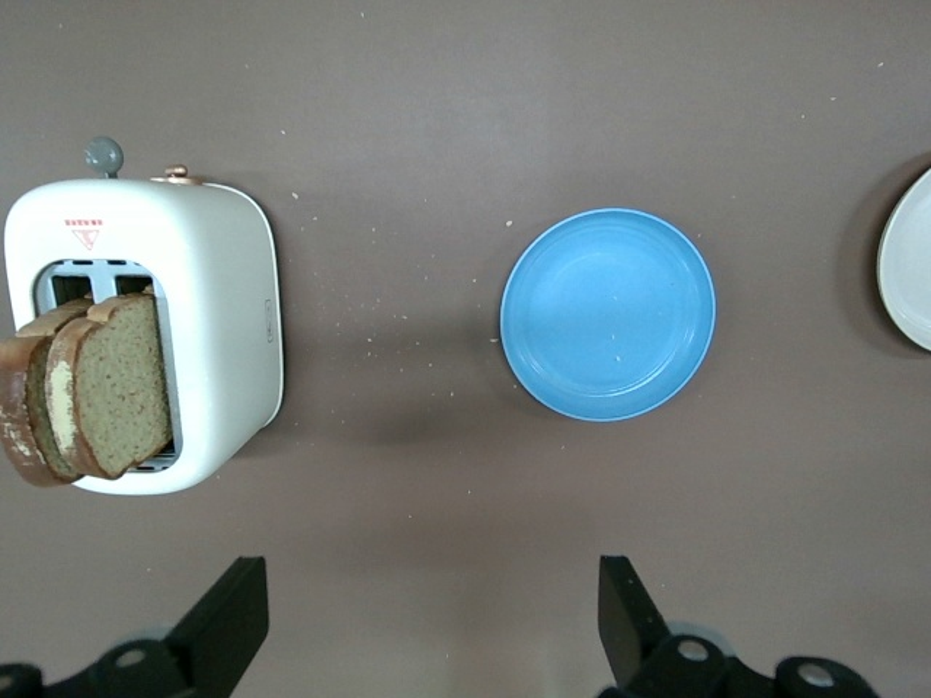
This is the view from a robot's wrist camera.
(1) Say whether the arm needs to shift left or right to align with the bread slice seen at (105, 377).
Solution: left
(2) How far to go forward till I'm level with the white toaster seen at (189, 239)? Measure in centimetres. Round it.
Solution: 22cm
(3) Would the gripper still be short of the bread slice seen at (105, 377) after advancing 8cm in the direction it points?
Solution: yes
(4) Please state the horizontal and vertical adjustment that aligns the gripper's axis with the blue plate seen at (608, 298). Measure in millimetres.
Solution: 140mm to the right; 83mm up
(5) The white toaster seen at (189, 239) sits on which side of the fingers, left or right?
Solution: left
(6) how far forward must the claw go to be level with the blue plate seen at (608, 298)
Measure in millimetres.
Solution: 376mm
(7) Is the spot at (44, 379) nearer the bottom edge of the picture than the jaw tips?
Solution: no
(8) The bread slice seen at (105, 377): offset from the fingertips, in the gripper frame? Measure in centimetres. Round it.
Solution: 21cm to the left; 3cm up; 18cm forward
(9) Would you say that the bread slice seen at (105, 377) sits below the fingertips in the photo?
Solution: no
